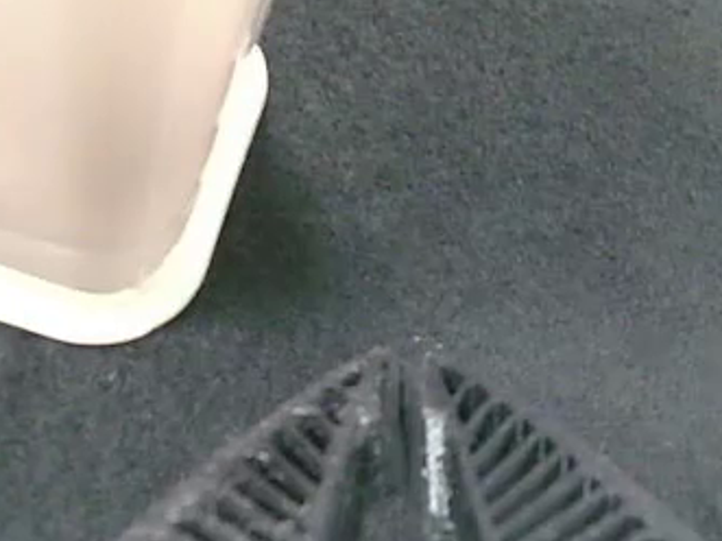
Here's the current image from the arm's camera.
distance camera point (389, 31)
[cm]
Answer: 24.6 cm
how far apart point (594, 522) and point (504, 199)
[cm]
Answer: 14.1 cm
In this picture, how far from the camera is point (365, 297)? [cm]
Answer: 22.0 cm
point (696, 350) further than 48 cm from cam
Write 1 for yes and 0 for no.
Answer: 0
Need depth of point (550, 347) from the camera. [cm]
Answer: 22.4 cm
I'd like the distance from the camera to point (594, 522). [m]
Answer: 0.102 m
